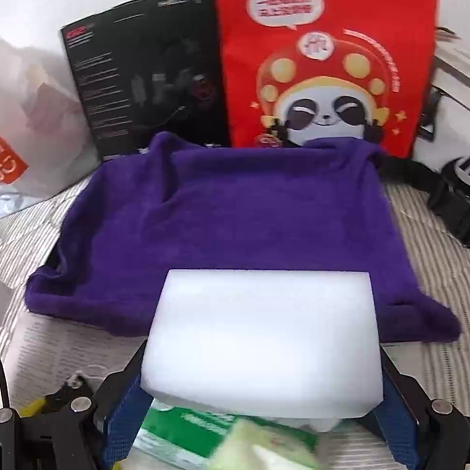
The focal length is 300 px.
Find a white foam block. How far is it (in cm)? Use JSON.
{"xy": [265, 324], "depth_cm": 9.4}
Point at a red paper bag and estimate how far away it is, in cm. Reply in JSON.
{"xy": [323, 51], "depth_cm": 24.5}
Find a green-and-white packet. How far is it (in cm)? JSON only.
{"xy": [184, 435], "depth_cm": 15.6}
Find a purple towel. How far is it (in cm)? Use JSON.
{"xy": [227, 208], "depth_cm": 30.7}
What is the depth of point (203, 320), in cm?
9.6
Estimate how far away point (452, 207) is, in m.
0.272
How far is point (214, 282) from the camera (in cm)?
10.3
